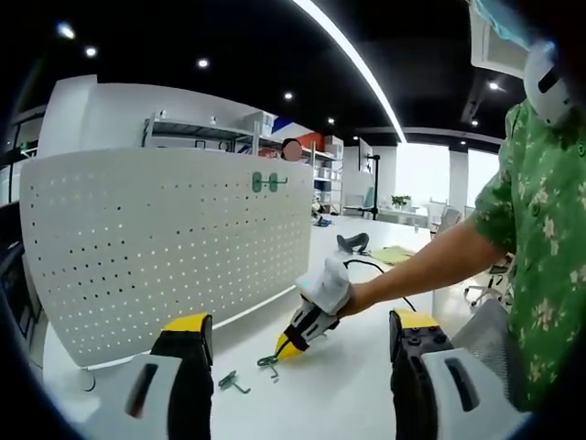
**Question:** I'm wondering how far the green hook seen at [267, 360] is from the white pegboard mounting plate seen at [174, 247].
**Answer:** It comes to 0.26 m.

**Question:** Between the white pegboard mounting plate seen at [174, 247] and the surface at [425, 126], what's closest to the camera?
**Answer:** Looks like the white pegboard mounting plate seen at [174, 247].

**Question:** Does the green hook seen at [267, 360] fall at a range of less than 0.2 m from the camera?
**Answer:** no

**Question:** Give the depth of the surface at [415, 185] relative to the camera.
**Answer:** About 4.88 m from the camera.

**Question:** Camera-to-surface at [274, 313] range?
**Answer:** 0.45 m.

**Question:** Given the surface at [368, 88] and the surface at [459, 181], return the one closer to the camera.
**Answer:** Pretty sure it's the surface at [368, 88].

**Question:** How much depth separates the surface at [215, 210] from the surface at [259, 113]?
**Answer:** Around 2.29 m, I think.

